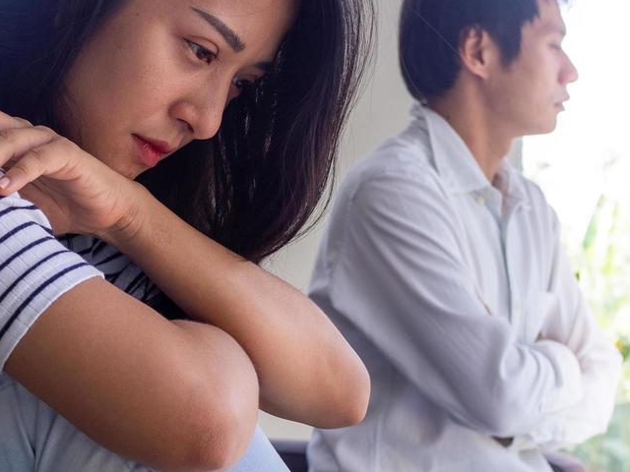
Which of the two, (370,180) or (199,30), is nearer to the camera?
(199,30)

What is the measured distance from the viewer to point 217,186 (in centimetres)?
135

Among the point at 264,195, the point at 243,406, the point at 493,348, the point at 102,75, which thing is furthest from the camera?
the point at 493,348

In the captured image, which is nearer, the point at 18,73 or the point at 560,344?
the point at 18,73

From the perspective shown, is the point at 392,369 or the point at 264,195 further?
the point at 392,369

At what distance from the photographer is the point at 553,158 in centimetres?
343

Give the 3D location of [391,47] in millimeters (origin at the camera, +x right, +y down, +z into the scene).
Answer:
(198, -492, 3307)

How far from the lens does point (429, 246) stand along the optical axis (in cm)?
181

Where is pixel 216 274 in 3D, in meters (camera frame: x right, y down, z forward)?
(-0.09, 0.03, 1.08)

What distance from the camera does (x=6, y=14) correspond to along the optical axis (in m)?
1.08

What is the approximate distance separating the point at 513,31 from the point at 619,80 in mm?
1466

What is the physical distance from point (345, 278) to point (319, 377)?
2.33 feet

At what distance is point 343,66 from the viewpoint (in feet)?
4.24

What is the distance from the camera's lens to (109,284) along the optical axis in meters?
0.87

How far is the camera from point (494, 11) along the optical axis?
2105 mm

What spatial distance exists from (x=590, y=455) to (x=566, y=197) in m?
0.69

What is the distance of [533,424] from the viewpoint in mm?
1795

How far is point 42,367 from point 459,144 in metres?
1.27

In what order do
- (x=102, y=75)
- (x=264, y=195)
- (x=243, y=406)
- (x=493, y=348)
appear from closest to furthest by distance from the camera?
(x=243, y=406) < (x=102, y=75) < (x=264, y=195) < (x=493, y=348)

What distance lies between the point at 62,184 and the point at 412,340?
2.89ft

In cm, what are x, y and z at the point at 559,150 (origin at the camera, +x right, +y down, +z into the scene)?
(65, -23, 344)

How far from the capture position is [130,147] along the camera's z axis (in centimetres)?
116

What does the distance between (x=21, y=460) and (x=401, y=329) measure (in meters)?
0.98
